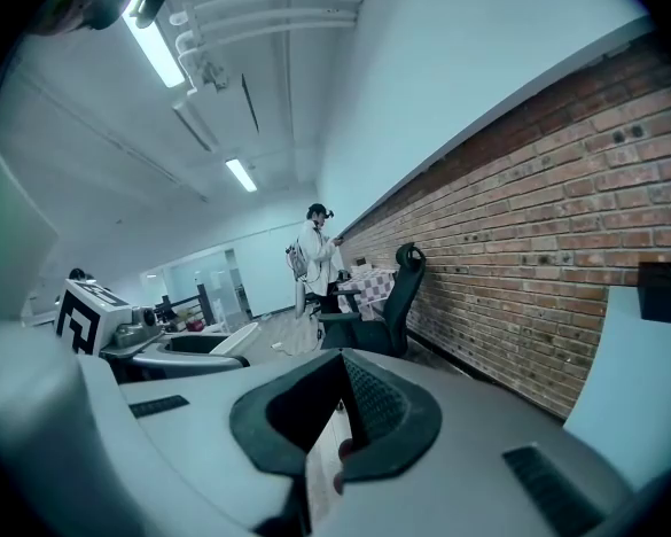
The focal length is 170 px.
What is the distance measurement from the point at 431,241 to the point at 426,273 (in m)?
0.27

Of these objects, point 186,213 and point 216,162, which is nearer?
point 216,162

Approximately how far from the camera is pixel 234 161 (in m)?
2.17

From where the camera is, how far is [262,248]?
404.4cm

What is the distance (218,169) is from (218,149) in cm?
109.9

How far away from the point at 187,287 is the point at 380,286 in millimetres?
4943

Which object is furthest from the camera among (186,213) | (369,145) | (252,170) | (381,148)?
(186,213)

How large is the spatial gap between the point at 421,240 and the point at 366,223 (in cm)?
102.9

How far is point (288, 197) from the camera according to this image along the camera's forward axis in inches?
159.33

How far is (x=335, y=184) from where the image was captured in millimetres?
2430

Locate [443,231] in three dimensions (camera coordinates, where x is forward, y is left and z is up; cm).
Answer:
(94.4, -66.3, 23.0)

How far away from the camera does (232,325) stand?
383.9 cm

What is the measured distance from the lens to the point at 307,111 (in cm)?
188.5

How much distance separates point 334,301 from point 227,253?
3.65 meters

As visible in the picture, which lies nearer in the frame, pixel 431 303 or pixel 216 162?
pixel 431 303

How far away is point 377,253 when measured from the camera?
2030mm

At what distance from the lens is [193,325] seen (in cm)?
292.6

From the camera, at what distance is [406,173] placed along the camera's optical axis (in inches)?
36.42

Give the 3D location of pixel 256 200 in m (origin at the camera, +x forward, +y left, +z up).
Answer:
(3.943, 1.975, 1.682)

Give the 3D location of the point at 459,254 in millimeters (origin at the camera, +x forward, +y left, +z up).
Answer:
(868, -718, 82)

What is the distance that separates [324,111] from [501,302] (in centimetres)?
280.3

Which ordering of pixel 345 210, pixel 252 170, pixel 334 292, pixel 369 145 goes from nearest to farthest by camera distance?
pixel 369 145 → pixel 334 292 → pixel 345 210 → pixel 252 170

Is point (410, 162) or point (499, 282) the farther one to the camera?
point (410, 162)
